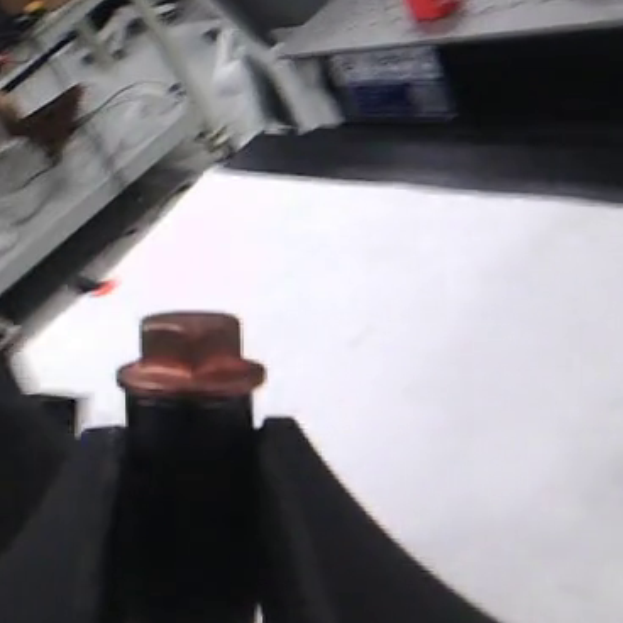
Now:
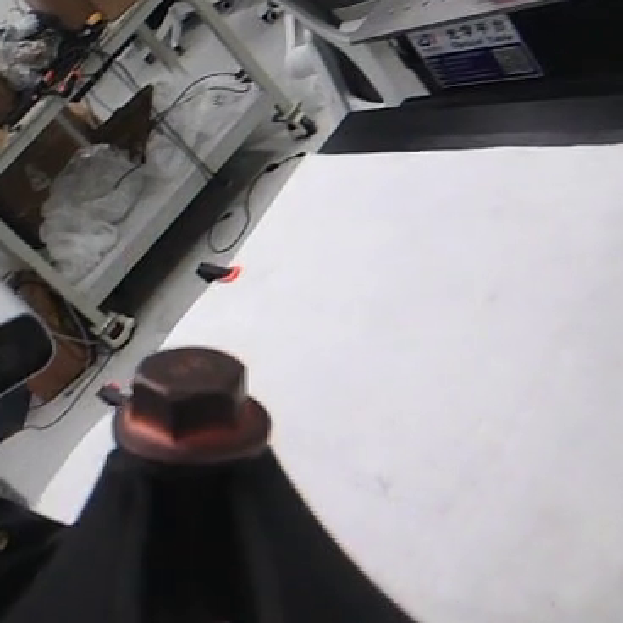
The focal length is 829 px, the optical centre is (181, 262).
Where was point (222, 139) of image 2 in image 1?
[142, 151]
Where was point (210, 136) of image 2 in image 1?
[131, 146]
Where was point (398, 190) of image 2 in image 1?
[296, 214]
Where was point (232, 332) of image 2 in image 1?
[100, 342]
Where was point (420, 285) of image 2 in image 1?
[301, 316]
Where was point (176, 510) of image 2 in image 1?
on the gripper
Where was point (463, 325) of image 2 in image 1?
[337, 365]
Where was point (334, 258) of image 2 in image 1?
[219, 277]
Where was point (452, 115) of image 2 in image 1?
[362, 146]
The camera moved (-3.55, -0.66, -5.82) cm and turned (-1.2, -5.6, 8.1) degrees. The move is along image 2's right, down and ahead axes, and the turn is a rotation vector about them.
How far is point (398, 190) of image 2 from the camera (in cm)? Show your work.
Same point in image 1: (296, 214)
Lens distortion: small
With the camera's turn undone = (296, 214) rotated by (1.2, 5.6, -8.1) degrees = (371, 174)
Disparity in x = 371 − 398 = -27 px
Pixels from centre = 371 − 181 = 190 px
Depth = (focal length × move right − pixels from centre × move ahead) ÷ disparity = (829 × (-3.55) − 190 × (-5.82)) ÷ (-27) = (-2942.95 − (-1105.8)) ÷ (-27) = -1837.15 ÷ (-27) = 68.0 cm
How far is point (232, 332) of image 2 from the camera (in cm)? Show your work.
Same point in image 1: (100, 342)
Lens distortion: small
With the camera's turn undone = (100, 342) rotated by (1.2, 5.6, -8.1) degrees = (192, 329)
Disparity in x = 192 − 232 = -40 px
Pixels from centre = 192 − 181 = 11 px
Depth = (focal length × move right − pixels from centre × move ahead) ÷ disparity = (829 × (-3.55) − 11 × (-5.82)) ÷ (-40) = (-2942.95 − (-64.02)) ÷ (-40) = -2878.93 ÷ (-40) = 72.0 cm
